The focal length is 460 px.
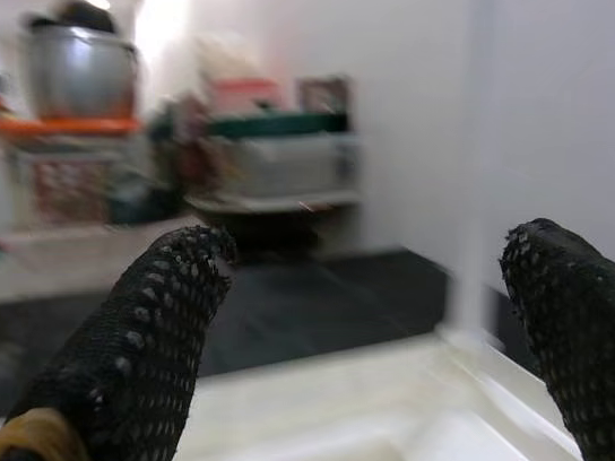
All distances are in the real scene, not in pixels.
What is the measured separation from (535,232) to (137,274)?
74 millimetres

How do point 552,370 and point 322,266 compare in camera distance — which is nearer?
point 552,370

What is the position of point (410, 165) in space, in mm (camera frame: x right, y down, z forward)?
(197, -123, 861)

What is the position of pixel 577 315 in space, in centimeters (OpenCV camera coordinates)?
(4.3, 1.4, 7.3)

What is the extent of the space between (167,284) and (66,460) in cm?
2.7

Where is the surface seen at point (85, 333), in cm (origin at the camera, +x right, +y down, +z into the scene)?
(-3.2, 1.5, 6.9)

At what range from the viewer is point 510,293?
94mm

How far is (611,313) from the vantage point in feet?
0.219

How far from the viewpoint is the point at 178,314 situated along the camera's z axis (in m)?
0.077

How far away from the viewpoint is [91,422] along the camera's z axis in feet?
0.214

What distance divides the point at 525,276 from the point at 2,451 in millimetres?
86

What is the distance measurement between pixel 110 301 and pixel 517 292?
0.074m

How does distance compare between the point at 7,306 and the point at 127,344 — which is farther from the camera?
the point at 7,306

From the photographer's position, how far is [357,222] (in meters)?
1.029

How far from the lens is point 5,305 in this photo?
2.504ft

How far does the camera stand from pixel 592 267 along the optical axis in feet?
0.241

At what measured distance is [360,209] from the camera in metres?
1.019

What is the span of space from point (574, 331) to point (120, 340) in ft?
0.228

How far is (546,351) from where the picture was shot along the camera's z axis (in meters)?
0.081

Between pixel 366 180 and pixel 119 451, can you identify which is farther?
pixel 366 180
